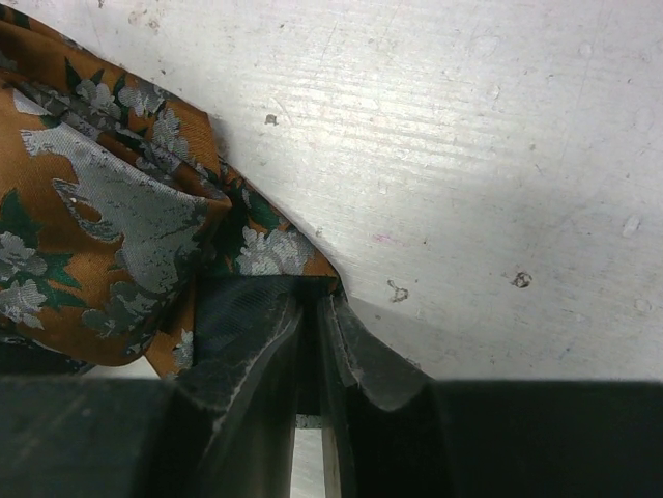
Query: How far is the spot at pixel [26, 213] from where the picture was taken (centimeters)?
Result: 11.2cm.
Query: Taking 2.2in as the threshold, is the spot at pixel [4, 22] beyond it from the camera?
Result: Yes.
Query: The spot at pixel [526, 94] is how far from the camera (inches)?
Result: 5.1in.
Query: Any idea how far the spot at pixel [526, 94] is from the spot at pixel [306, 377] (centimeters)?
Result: 10.8cm.
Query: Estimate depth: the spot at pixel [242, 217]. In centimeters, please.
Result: 14.8cm.
